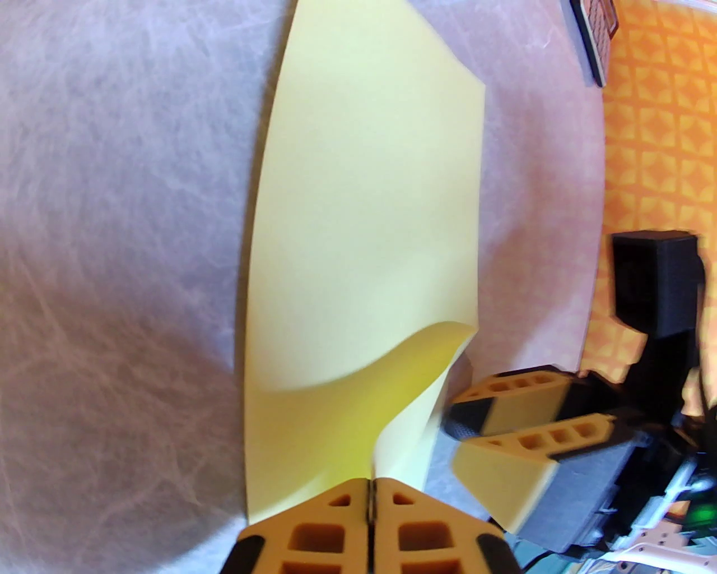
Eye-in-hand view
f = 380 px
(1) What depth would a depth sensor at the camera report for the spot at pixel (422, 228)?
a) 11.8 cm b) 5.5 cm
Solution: a
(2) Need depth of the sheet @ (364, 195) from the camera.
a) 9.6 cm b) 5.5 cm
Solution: a
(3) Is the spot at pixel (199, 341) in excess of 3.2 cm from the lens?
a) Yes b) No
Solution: a
